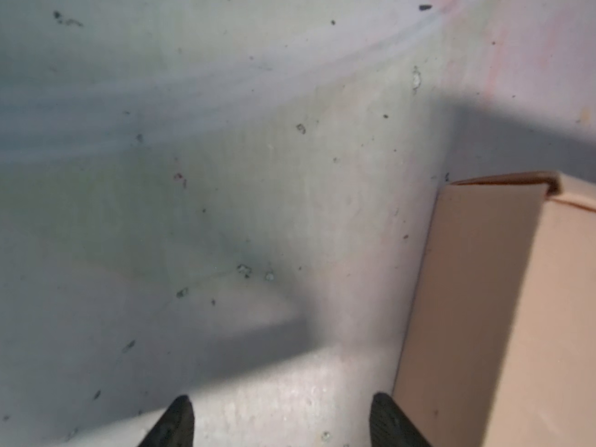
lateral correction for the box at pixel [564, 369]:
right
depth reading for the box:
8.8cm
